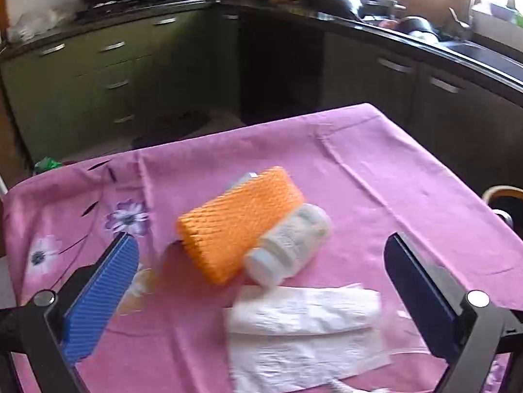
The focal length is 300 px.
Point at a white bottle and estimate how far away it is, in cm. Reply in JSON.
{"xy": [286, 247], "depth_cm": 24.3}
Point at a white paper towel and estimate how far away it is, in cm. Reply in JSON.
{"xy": [289, 339], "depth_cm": 21.1}
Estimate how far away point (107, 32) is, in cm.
131.7
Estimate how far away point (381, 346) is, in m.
0.198
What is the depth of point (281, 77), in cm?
132.3
